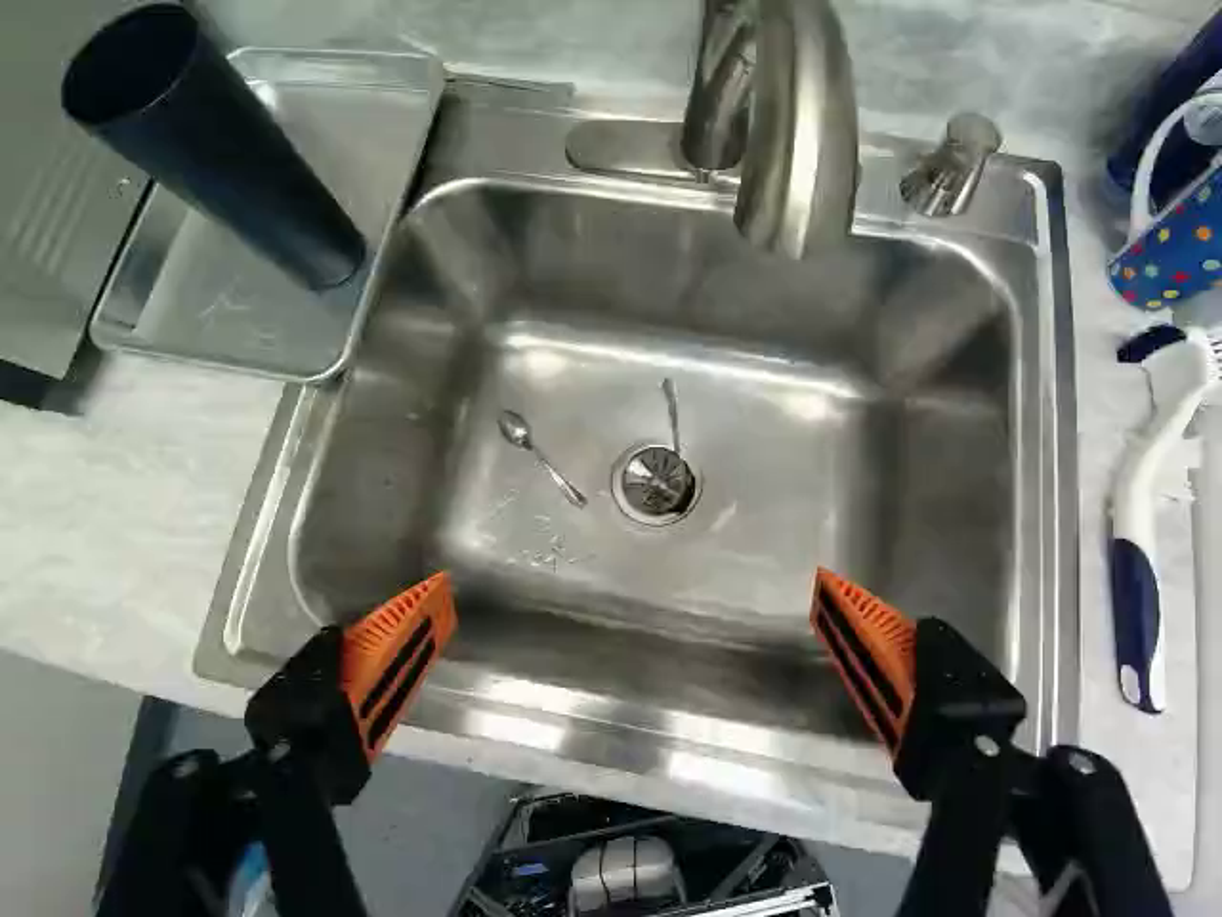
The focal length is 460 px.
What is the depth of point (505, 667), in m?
0.334
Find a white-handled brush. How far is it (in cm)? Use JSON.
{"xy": [1142, 663], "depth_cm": 30.4}
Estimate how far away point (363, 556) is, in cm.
41.4
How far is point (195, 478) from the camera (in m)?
0.367
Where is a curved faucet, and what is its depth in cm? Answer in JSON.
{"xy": [770, 104], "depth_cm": 18.0}
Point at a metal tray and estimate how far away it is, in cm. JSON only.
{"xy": [193, 297], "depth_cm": 39.4}
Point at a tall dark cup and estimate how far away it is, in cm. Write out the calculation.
Location: (149, 86)
Endpoints: (187, 202), (258, 102)
Size in the image = √((258 − 187)² + (202 − 102)²) = 123 px
Actual size ≈ 7.7 cm
Distance = focal length × actual size / size in the image = 460 × 7.7 / 123 = 28.8 cm
